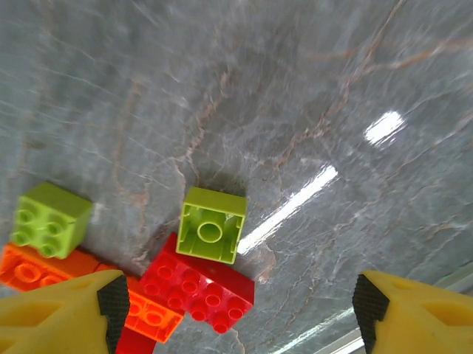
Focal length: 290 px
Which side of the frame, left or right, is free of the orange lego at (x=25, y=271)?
Right
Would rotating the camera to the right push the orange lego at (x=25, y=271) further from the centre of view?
Yes
